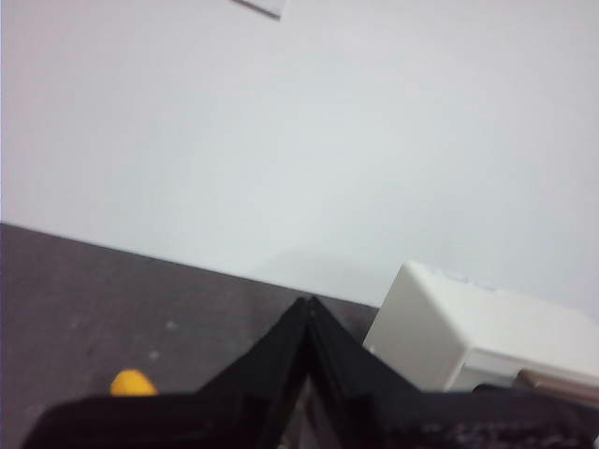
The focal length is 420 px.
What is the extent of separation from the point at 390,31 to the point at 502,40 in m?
0.201

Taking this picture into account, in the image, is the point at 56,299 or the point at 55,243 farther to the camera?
the point at 55,243

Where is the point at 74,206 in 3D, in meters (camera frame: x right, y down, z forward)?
(-0.391, -0.032, 0.720)

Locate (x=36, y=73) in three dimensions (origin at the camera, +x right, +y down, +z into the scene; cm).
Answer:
(-39.2, -22.1, 62.0)

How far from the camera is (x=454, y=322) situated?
50.3cm

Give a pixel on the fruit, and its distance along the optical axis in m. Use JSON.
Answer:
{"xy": [133, 383], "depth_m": 0.465}

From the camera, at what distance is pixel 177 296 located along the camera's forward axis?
71.1cm

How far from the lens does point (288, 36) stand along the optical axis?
0.661 meters

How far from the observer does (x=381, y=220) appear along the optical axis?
0.847 meters

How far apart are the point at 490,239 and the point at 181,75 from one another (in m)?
0.693

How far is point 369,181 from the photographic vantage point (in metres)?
0.802

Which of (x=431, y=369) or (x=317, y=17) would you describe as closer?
(x=431, y=369)

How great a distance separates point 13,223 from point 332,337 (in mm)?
791

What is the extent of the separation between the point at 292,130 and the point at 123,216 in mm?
331

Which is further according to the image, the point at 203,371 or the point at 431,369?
the point at 203,371

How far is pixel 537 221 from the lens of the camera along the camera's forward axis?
91.4cm

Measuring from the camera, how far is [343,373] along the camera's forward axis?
84 mm

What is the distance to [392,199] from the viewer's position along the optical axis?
0.828 metres
